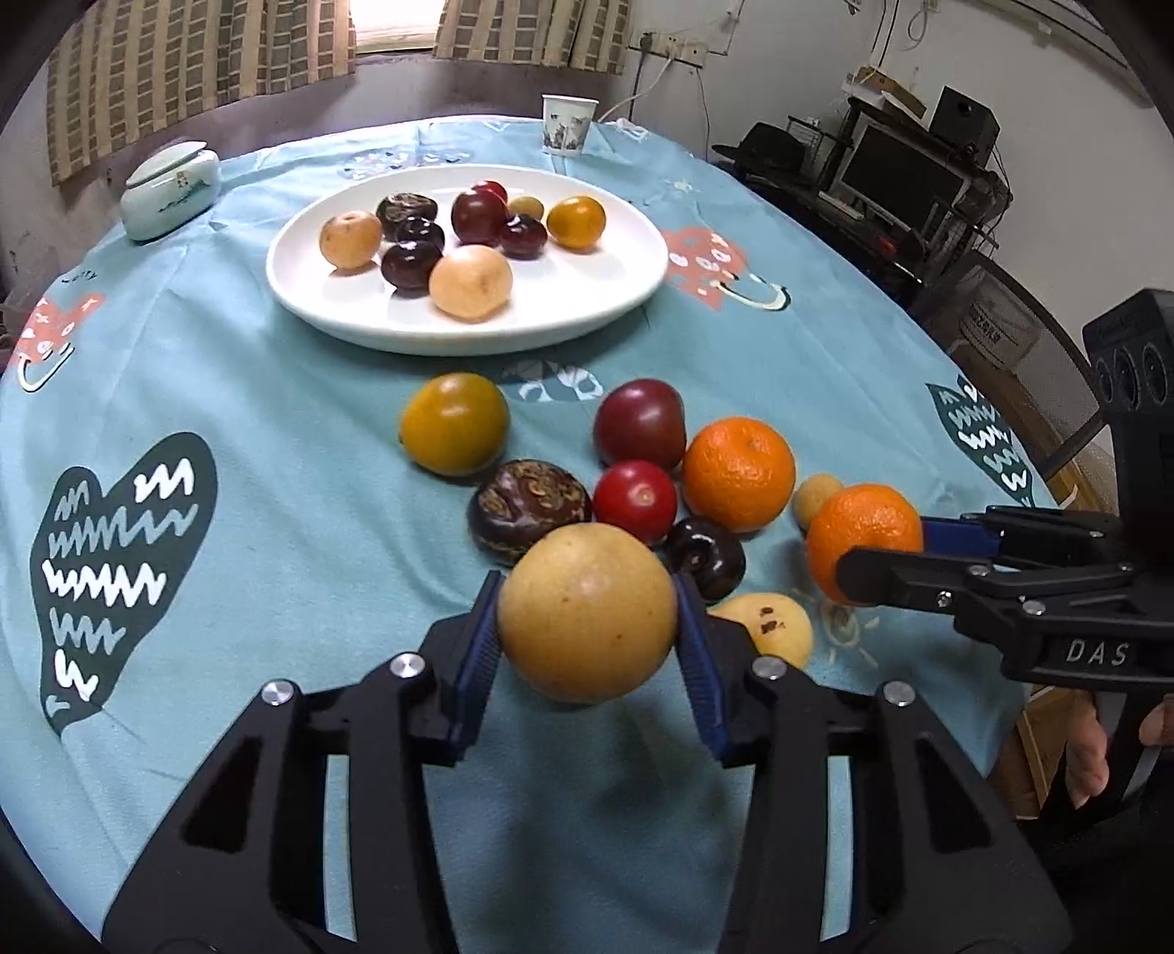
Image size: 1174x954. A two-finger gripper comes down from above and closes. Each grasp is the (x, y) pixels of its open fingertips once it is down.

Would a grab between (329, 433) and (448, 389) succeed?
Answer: No

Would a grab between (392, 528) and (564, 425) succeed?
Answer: No

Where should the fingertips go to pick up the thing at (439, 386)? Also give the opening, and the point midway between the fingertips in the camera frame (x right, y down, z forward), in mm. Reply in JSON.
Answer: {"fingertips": [[373, 450], [537, 435]], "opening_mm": 65, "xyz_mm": [-51, -9, 169]}

